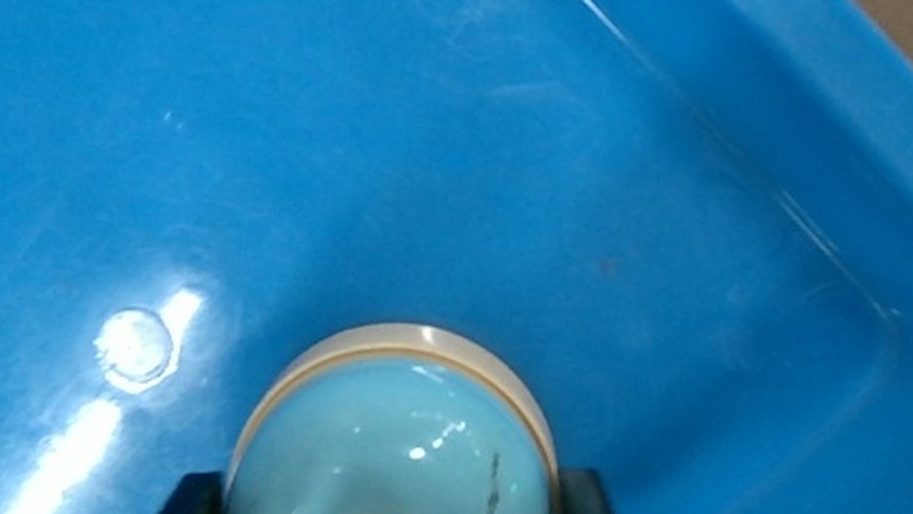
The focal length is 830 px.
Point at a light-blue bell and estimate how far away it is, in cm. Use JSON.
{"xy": [391, 508], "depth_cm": 13.0}
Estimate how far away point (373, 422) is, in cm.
13.4
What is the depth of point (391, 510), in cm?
13.0
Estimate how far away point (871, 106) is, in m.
0.131
